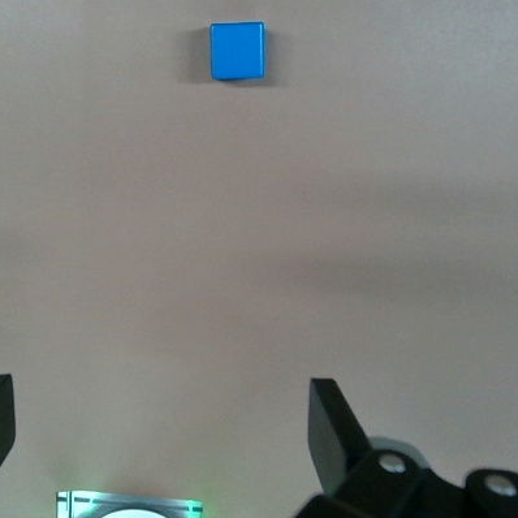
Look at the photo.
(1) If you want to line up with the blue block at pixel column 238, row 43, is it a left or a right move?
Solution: right
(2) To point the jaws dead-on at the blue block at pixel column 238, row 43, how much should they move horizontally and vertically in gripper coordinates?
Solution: right 4.9 cm, up 17.4 cm
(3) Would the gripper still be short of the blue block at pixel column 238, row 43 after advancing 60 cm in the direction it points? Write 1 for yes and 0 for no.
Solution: 0
